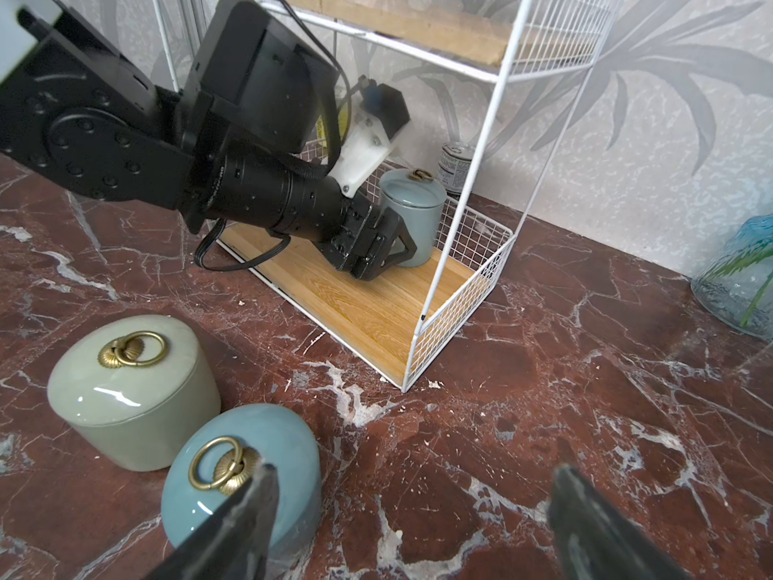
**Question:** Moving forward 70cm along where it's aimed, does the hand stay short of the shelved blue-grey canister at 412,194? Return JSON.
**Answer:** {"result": false}

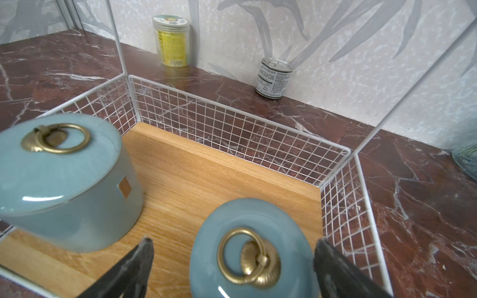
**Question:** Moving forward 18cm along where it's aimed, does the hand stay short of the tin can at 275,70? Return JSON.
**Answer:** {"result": true}

